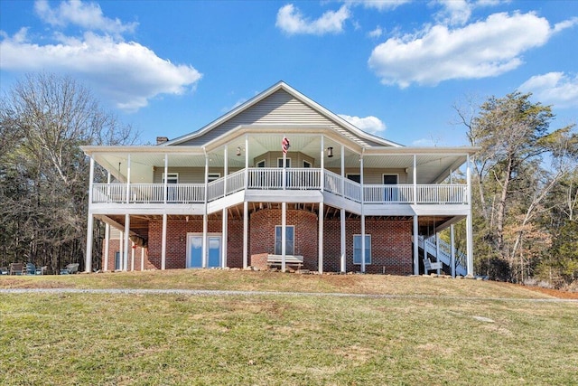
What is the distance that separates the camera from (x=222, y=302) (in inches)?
504

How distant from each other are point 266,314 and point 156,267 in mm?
13026

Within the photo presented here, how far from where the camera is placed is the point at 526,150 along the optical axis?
33969 millimetres

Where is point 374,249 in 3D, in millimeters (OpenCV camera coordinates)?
(3788, 2525, 23219)

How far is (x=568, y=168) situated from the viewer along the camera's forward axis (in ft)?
105

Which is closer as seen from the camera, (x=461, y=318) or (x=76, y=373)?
(x=76, y=373)

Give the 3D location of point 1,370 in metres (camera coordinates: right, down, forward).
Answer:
(-4.28, 2.64, 7.79)

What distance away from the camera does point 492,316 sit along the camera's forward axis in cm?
1277

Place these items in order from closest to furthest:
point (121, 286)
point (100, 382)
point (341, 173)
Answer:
point (100, 382), point (121, 286), point (341, 173)

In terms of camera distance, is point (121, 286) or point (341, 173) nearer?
point (121, 286)

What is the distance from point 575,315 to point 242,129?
12454mm

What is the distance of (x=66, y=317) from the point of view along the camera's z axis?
10.7 m

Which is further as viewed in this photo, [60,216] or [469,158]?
[60,216]

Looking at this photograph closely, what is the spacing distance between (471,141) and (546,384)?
29005 mm

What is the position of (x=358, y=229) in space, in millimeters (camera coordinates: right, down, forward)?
(3089, 1615, 23391)

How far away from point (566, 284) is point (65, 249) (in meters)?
32.0

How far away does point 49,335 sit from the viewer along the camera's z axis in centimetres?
942

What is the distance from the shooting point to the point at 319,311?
1211 centimetres

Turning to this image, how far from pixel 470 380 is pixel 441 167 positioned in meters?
17.6

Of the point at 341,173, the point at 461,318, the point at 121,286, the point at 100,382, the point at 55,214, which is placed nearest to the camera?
the point at 100,382

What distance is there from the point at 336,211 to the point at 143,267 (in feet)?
31.7

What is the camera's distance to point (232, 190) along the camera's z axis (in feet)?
68.2

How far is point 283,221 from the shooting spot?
62.0ft
